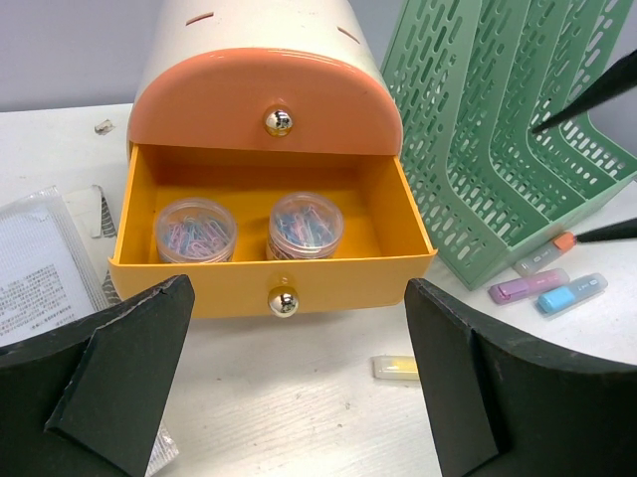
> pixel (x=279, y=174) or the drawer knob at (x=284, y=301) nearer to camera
the drawer knob at (x=284, y=301)
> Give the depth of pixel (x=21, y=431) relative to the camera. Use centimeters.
6 cm
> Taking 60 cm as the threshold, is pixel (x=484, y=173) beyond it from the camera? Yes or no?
no
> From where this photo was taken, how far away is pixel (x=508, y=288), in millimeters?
471 mm
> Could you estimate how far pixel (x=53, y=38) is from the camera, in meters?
0.48 m
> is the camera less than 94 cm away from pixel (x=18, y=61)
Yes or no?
yes
